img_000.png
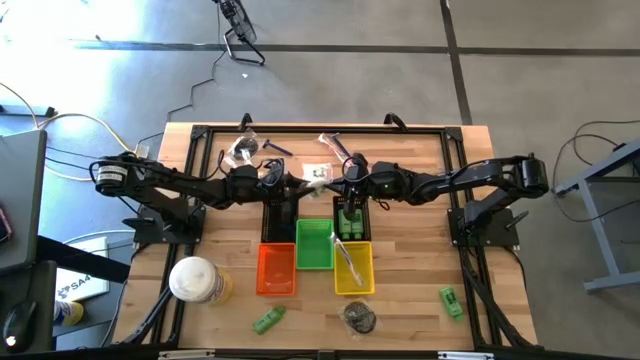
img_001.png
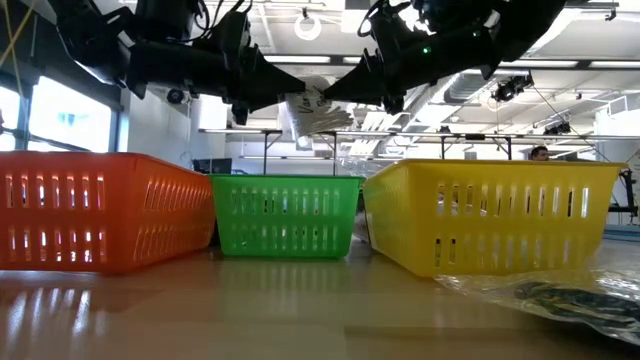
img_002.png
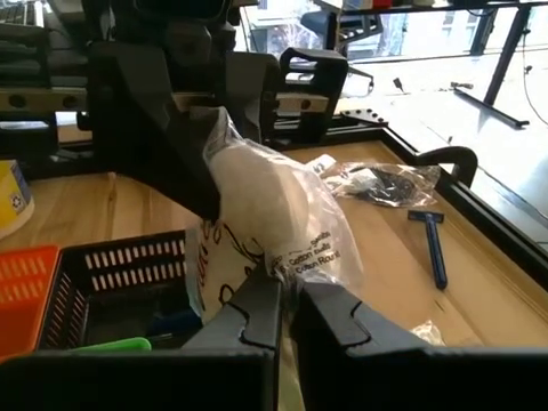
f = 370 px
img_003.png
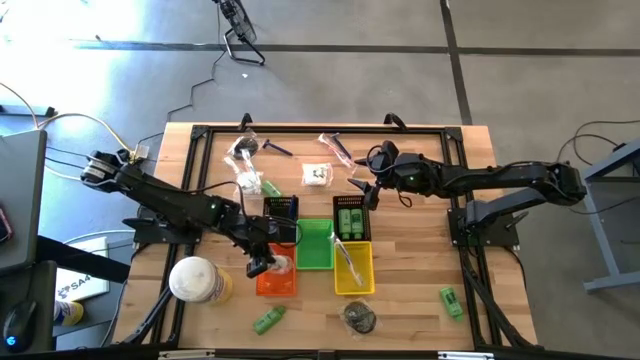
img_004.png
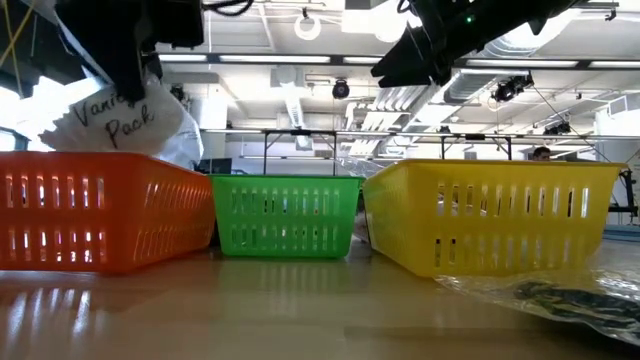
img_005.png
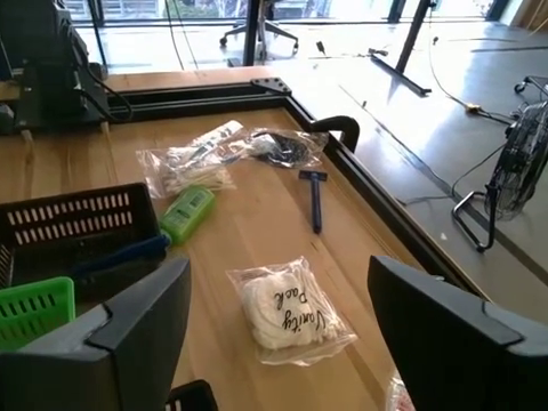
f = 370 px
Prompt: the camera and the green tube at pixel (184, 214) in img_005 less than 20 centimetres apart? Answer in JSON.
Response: {"result": false}

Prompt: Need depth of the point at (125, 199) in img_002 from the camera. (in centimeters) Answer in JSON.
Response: {"result_cm": 45.9}

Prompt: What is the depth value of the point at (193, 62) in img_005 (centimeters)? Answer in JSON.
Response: {"result_cm": 284.0}

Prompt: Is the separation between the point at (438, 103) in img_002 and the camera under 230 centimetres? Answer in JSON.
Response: {"result": false}

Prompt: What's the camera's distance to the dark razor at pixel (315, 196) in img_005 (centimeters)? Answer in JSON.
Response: {"result_cm": 47.6}

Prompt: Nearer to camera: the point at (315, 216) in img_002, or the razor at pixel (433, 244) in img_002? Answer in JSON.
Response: {"result": "point at (315, 216) in img_002"}

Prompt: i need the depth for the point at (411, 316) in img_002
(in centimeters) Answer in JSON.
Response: {"result_cm": 32.9}

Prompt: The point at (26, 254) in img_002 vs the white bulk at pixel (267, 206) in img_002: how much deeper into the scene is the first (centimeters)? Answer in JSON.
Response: {"result_cm": 21.5}

